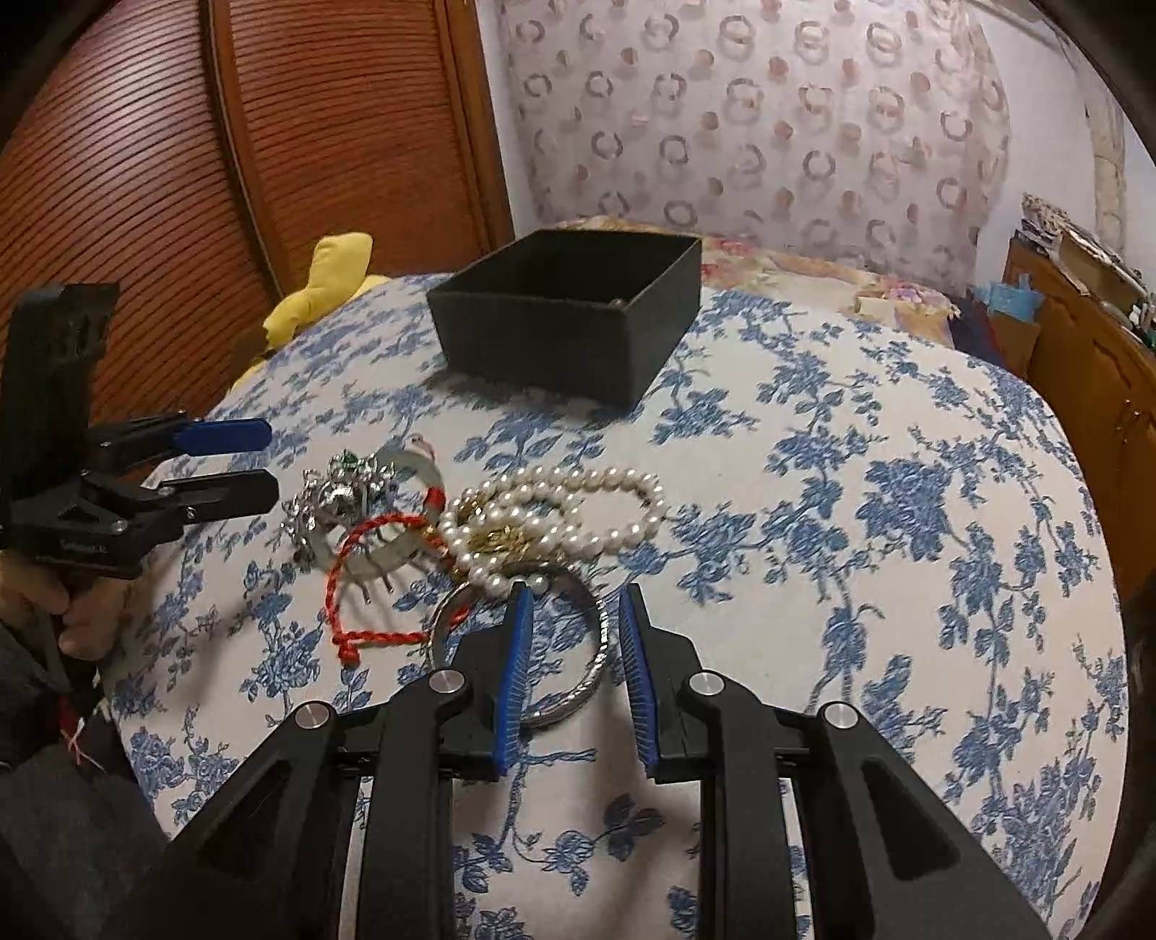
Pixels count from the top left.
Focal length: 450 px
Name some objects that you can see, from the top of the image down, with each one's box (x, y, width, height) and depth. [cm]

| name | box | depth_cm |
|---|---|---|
| black open box | [428, 229, 274, 181] | 18.8 |
| yellow plush toy | [238, 233, 151, 151] | 58.0 |
| white pearl necklace | [439, 466, 229, 132] | 18.0 |
| red braided string bracelet | [324, 490, 144, 178] | 14.5 |

